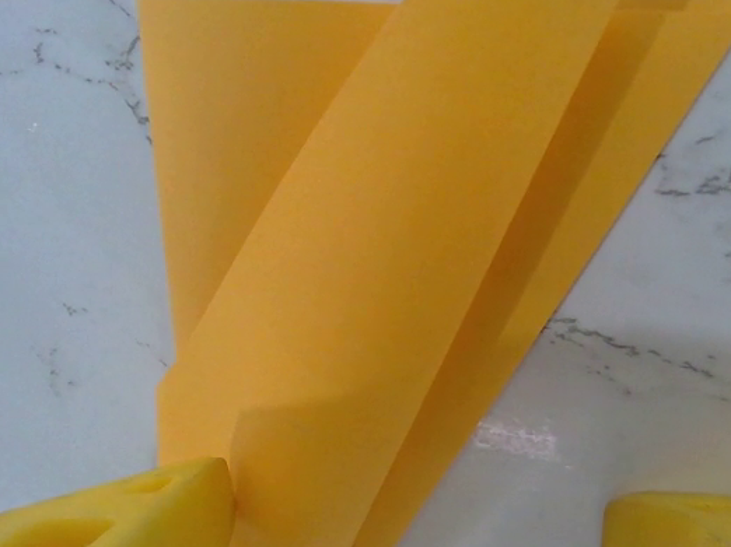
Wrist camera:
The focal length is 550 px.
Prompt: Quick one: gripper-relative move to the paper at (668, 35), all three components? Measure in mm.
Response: It's 27 mm right, 71 mm up and 1 mm forward.

